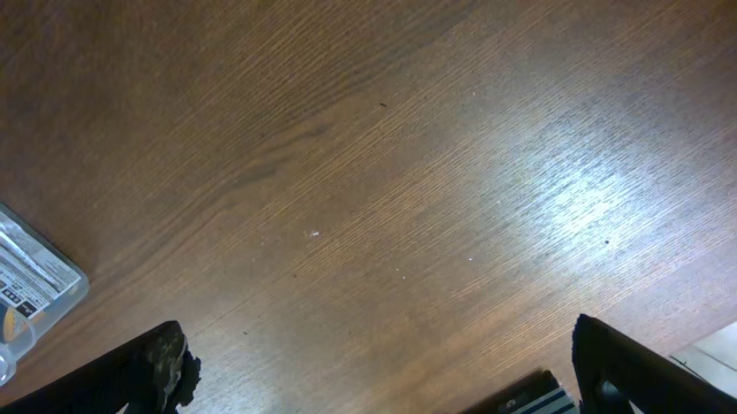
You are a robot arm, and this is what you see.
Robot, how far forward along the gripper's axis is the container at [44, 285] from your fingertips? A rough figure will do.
The container at [44, 285]: 15 centimetres.

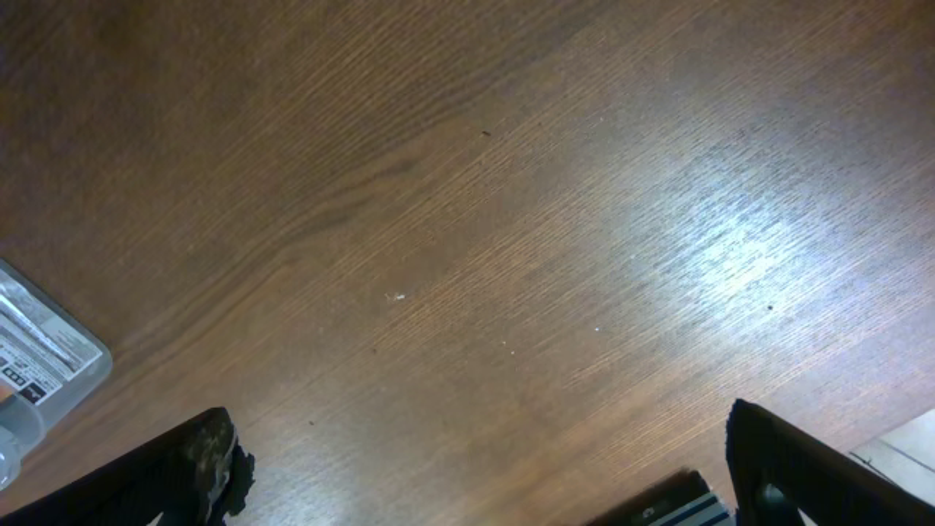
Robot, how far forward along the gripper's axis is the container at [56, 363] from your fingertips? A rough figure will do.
The container at [56, 363]: 15 centimetres.

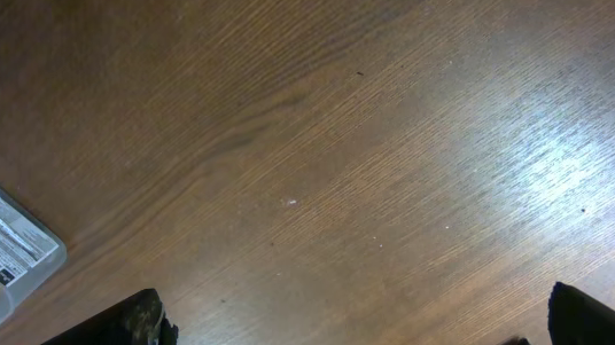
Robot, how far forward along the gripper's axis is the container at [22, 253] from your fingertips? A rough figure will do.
The container at [22, 253]: 15 centimetres.

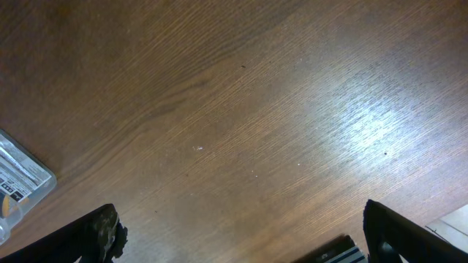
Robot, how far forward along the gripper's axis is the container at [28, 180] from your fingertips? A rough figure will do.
The container at [28, 180]: 16 centimetres.

